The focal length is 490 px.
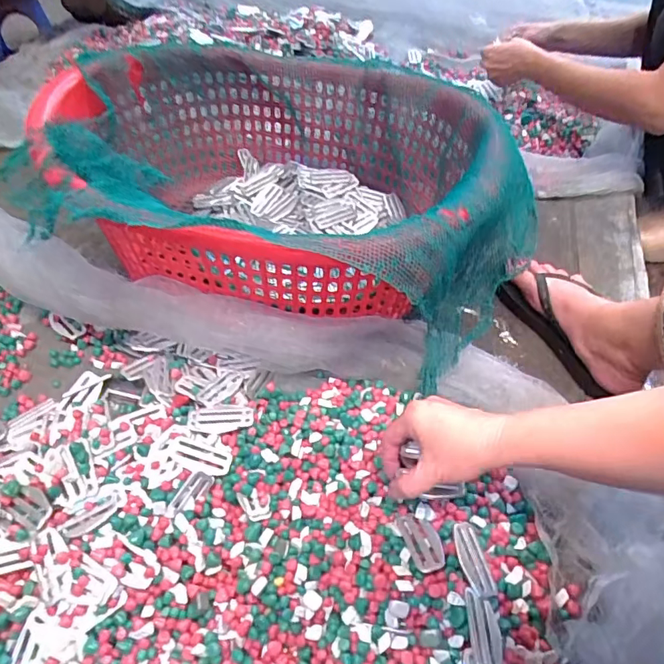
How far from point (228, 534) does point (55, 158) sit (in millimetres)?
393

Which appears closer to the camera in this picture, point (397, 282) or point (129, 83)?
point (397, 282)

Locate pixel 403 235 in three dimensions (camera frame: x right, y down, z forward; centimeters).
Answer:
(6.4, -8.6, 43.9)

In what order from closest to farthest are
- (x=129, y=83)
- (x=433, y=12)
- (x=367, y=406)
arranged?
(x=367, y=406)
(x=129, y=83)
(x=433, y=12)

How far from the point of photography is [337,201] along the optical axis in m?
0.714

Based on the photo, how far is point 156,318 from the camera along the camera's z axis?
532 millimetres

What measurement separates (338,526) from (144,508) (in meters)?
0.177

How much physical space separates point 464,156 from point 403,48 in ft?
2.190

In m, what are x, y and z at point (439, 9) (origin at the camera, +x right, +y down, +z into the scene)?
(0.249, -0.748, 1.142)

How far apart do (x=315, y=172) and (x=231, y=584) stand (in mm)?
553

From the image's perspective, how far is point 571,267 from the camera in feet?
2.437

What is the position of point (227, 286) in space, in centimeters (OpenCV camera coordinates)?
(-11.3, -4.9, 53.5)

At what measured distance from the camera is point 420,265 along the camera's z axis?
44.5 centimetres

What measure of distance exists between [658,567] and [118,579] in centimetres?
42.6

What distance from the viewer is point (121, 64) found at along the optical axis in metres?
0.602

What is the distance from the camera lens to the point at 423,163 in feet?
2.288

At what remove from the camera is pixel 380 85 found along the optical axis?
26.10 inches

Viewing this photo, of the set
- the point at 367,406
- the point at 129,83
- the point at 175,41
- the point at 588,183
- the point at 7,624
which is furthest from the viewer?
the point at 175,41

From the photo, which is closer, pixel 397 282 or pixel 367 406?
pixel 397 282

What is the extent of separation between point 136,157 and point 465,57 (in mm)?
824

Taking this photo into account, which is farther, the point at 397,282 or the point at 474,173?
the point at 474,173

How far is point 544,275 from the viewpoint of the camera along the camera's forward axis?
645mm

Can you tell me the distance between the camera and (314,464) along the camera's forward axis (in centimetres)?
49.6
